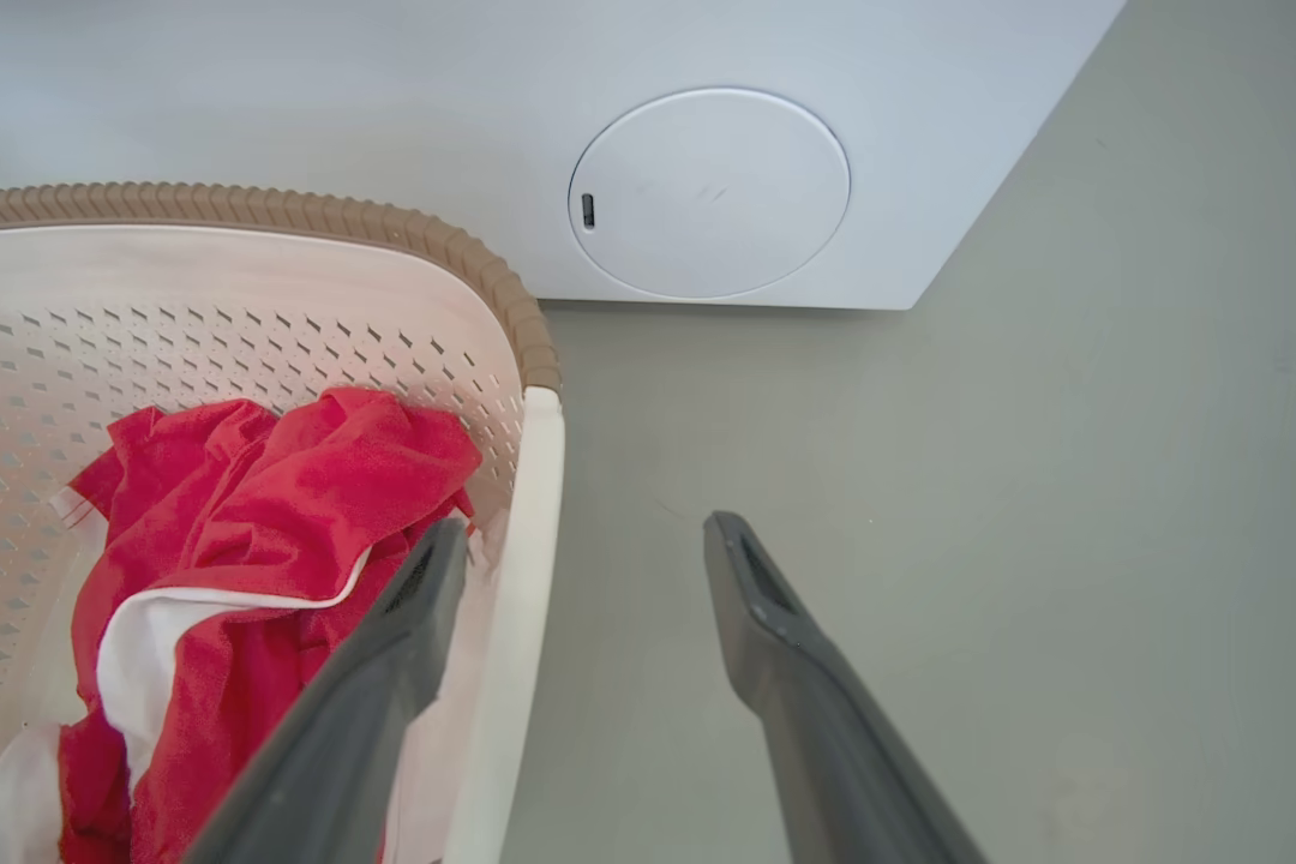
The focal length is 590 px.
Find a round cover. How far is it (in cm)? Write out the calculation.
Position in the image: (708, 192)
Opposite edges: (569, 192), (850, 192)
Span in pixels = 850 - 569 = 281 px
Actual span ≈ 10.4 cm
Distance from the camera = focal length × actual span / span in pixels = 590 × 10.4 / 281 = 21.8 cm
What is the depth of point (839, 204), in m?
0.219
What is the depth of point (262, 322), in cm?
21.3
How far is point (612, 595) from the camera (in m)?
0.251
